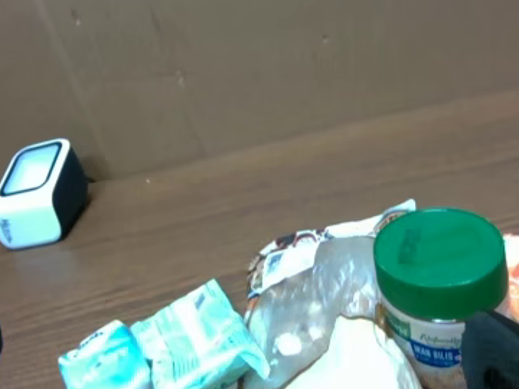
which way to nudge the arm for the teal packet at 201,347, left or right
Left, as far as I can tell.
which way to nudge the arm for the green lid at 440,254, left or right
Right, as far as I can tell.
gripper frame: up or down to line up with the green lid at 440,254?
Move down.
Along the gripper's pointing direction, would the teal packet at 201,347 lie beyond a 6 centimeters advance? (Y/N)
Y
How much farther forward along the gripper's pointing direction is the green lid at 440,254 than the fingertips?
Roughly 12.6 centimeters.
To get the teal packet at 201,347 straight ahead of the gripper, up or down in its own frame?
It's down in the gripper's frame.
